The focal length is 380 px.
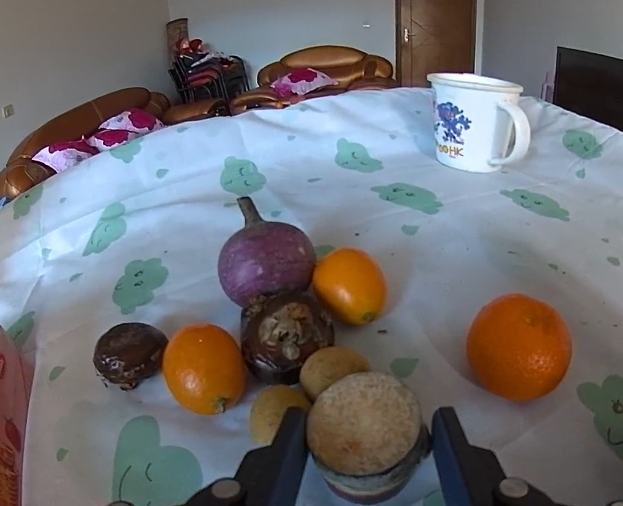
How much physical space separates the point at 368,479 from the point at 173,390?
0.089 m

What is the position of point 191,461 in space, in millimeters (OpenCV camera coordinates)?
(-52, 80, 129)

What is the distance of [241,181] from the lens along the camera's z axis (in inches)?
14.69

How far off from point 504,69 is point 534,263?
376.6 centimetres

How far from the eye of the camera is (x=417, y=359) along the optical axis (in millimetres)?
160

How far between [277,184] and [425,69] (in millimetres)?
4134

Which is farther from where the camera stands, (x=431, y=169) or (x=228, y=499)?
(x=431, y=169)

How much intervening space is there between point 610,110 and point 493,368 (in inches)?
62.59

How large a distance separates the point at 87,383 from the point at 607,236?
1.246 feet

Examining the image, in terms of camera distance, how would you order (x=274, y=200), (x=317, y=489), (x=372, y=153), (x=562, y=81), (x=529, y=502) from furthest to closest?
(x=562, y=81) > (x=372, y=153) > (x=274, y=200) > (x=317, y=489) > (x=529, y=502)

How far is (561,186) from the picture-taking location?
31.1cm

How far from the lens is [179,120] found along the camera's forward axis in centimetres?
301.7

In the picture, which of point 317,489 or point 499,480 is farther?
point 317,489

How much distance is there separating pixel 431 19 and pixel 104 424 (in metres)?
4.457

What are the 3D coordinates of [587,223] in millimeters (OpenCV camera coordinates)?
(229, -36, 253)

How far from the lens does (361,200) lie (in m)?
0.302

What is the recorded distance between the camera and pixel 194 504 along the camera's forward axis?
2.58 inches

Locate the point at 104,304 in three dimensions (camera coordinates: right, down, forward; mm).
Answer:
(-145, 29, 231)

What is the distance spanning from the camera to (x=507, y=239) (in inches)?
9.33

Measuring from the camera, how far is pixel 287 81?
324.0 cm

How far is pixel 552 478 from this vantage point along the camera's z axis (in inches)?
3.88

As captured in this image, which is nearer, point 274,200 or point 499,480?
point 499,480

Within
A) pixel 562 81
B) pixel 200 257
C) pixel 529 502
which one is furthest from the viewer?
pixel 562 81
